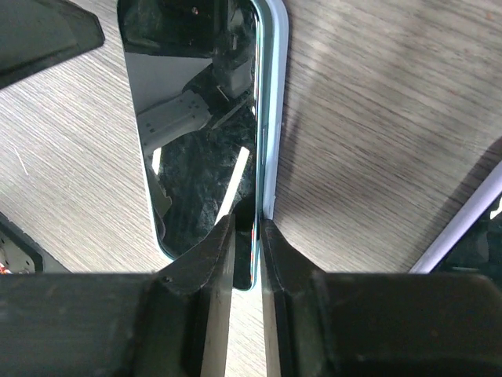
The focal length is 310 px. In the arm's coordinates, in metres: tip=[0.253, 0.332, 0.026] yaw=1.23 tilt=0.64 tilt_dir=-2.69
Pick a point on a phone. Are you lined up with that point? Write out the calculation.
Phone: at (206, 60)
Going straight down, the gripper lands at: (246, 225)
Error right in the picture ≈ -0.017 m
Error up in the picture ≈ 0.074 m
Picture right, in the arm's axes = (cos(yaw), sin(yaw)) = (cos(1.23), sin(1.23)) = (0.334, 0.942)
Picture up, in the arm's axes = (-sin(yaw), cos(yaw)) = (-0.942, 0.334)
Move = error right × picture right + error up × picture up = -0.017 × (0.334, 0.942) + 0.074 × (-0.942, 0.334) = (-0.075, 0.009) m
Goal = tip + move = (0.253, 0.332) + (-0.075, 0.009) = (0.178, 0.341) m
Length of the move = √((-0.075)² + 0.009²) = 0.076 m
Lined up (within 0.02 m)? 0.076 ≥ 0.02, so no
